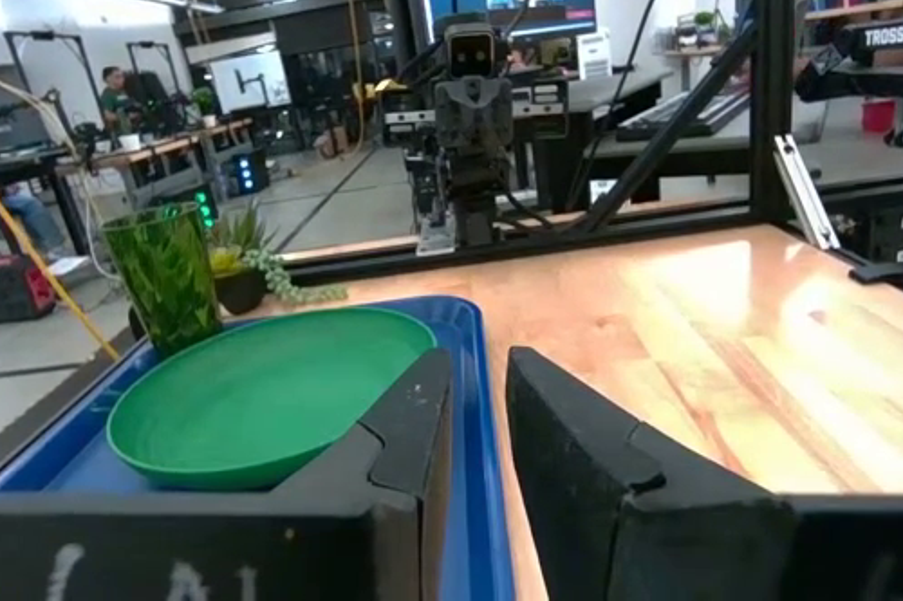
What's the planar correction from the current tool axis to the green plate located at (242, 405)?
left 16.3cm, then down 20.6cm

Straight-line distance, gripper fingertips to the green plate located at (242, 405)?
roughly 41.5cm

